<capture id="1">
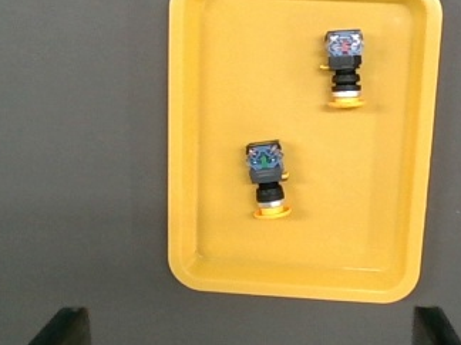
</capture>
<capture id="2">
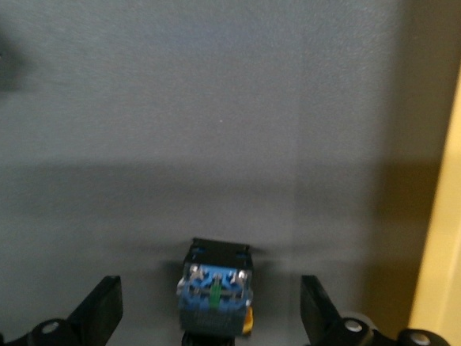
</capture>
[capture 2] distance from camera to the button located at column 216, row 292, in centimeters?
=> 15.2 cm
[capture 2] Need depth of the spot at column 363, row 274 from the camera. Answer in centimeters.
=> 17.8 cm
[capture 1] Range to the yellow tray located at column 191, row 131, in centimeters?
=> 58.6 cm
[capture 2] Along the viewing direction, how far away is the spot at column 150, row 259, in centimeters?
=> 17.9 cm
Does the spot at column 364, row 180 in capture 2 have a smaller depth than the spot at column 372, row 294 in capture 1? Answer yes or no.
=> Yes
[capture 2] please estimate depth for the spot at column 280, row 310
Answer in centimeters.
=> 18.6 cm
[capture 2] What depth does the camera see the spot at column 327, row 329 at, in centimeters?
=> 11.1 cm
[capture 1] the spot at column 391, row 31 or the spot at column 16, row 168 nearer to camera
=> The spot at column 391, row 31
